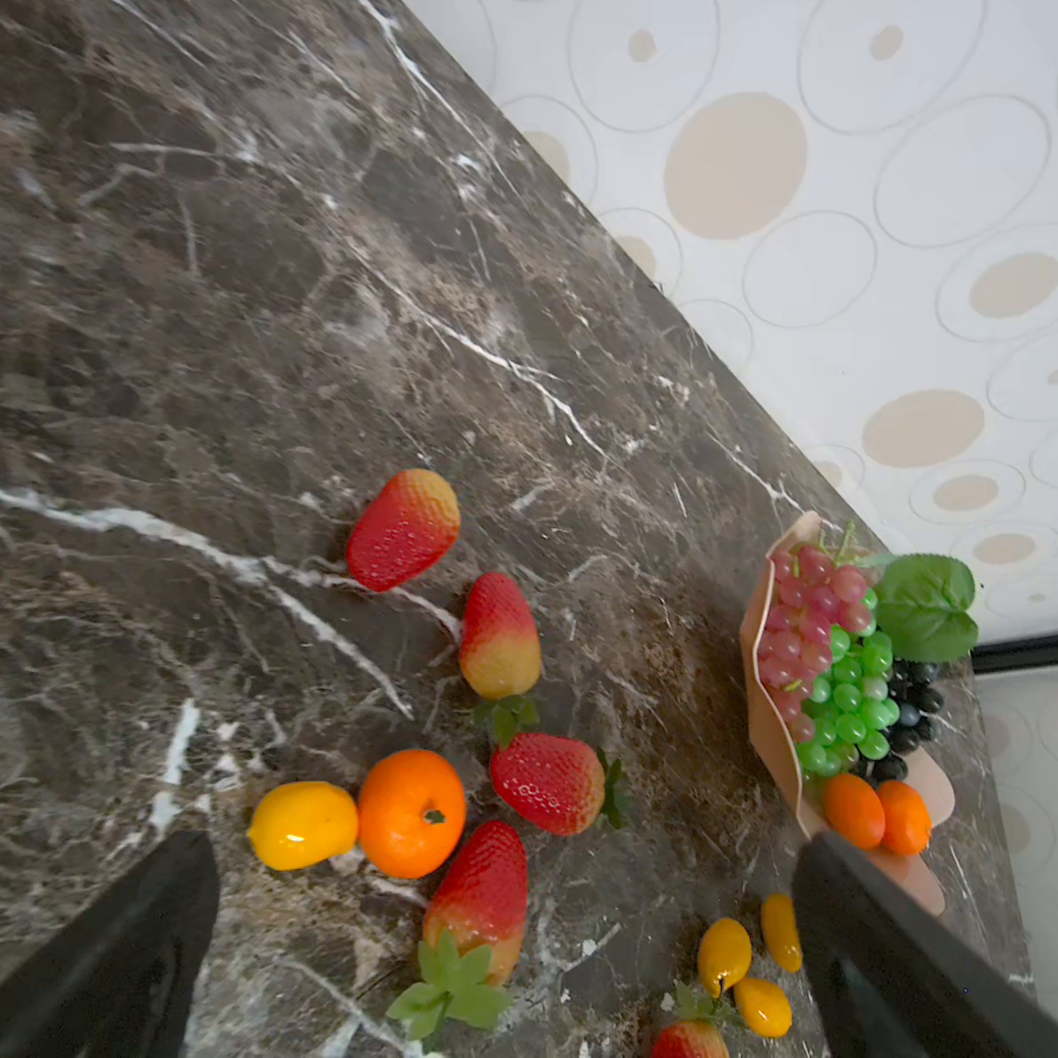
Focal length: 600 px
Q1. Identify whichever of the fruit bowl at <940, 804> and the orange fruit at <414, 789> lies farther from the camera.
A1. The fruit bowl.

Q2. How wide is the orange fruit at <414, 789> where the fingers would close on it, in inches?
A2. 1.6 inches.

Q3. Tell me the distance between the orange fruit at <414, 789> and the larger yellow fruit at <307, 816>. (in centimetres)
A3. 3.9 centimetres.

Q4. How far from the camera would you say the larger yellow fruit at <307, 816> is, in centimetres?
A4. 20.7 centimetres.

